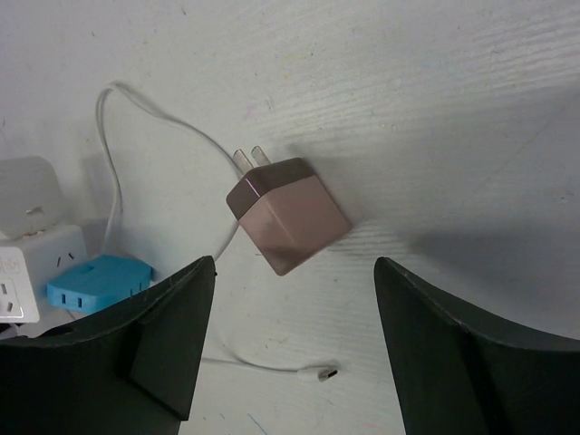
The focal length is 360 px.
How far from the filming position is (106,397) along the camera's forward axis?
6.8 cm

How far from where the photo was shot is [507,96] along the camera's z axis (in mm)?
122

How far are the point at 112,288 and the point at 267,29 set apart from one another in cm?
20.2

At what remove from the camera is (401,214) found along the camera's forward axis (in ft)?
0.512

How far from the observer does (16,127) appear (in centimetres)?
40.1

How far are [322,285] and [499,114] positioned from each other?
0.377 ft

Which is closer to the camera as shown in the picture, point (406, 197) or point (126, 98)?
point (406, 197)

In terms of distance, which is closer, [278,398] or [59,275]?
[278,398]

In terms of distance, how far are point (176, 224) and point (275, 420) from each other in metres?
0.157

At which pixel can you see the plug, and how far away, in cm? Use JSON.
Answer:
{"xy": [288, 216], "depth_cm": 14.7}

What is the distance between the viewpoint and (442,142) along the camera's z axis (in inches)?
5.45

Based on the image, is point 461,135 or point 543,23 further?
point 461,135

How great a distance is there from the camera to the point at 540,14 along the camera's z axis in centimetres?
11.1

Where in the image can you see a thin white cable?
(118, 181)

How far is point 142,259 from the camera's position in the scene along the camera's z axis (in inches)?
12.01

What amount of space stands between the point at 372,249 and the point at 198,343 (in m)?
0.088

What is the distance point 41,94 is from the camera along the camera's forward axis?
1.117ft

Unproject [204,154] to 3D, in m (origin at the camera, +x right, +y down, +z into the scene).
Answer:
(-0.058, -0.043, 0.222)

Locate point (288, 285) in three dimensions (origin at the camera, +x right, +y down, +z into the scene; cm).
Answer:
(-0.5, 3.6, 20.9)
